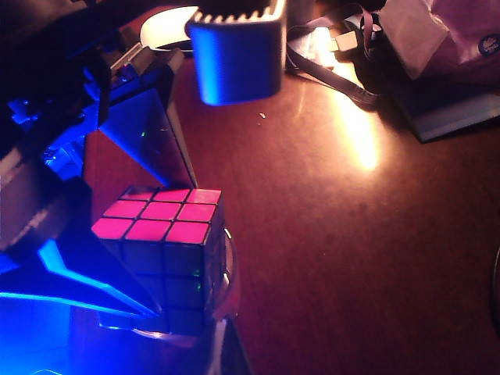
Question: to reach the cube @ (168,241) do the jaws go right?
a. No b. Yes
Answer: a

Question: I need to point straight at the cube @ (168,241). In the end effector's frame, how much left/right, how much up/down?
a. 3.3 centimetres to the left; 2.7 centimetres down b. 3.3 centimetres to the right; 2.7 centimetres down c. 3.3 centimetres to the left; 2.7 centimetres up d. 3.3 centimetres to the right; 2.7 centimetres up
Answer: a

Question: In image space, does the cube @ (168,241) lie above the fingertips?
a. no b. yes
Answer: b

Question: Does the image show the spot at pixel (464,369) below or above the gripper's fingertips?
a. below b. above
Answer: a

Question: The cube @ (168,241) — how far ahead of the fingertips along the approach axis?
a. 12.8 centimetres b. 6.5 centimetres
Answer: b

